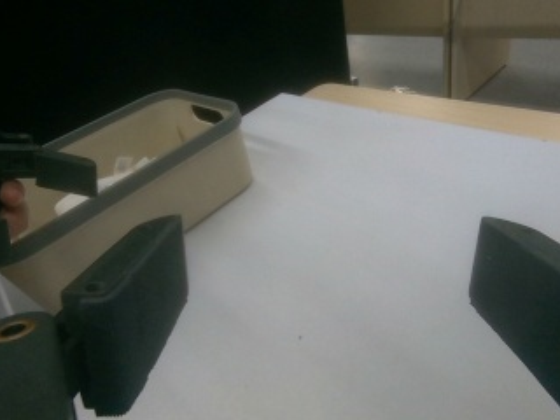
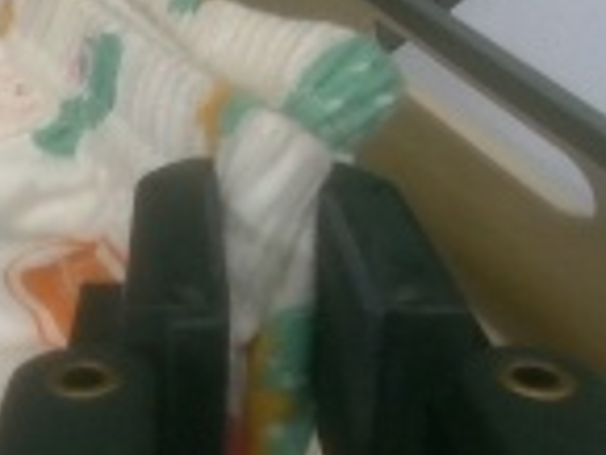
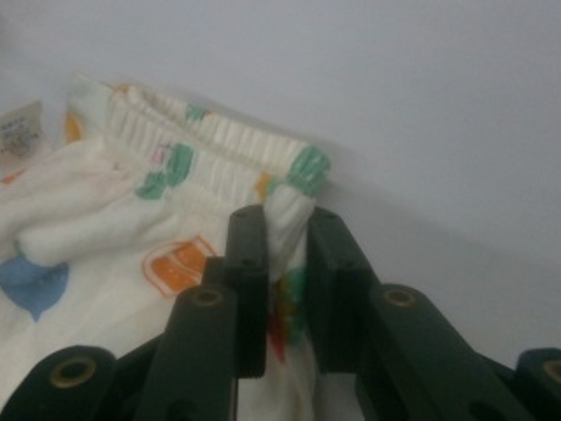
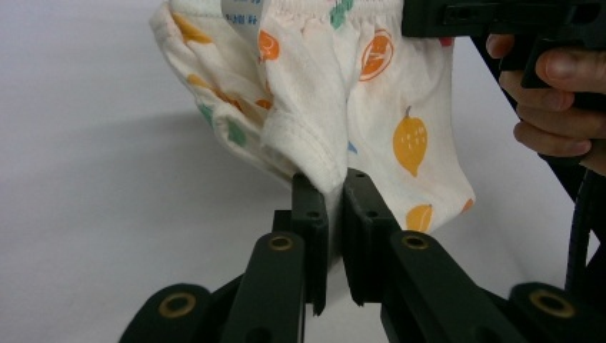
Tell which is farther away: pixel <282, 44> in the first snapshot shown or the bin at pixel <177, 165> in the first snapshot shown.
pixel <282, 44> in the first snapshot shown
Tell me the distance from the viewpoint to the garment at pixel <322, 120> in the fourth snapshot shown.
9.4 centimetres
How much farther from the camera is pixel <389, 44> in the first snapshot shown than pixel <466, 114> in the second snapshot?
239.2 centimetres
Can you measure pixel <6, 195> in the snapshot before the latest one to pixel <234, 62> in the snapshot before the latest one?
10.2 centimetres
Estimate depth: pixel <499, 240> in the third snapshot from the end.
26.3 centimetres
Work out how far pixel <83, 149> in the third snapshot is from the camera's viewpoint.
13.1 centimetres
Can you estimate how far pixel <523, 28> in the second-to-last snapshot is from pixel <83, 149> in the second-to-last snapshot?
15.4 centimetres
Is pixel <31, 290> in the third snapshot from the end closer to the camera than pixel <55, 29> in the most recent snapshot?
yes
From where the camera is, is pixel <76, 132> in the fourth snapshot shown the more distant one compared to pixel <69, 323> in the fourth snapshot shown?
yes
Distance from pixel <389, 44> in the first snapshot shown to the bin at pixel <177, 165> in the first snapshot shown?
271.2 centimetres
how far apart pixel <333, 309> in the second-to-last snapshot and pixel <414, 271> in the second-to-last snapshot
4.8 centimetres
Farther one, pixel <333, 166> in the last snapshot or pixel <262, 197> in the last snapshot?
pixel <262, 197> in the last snapshot
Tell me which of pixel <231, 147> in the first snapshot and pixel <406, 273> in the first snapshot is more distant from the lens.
pixel <231, 147> in the first snapshot
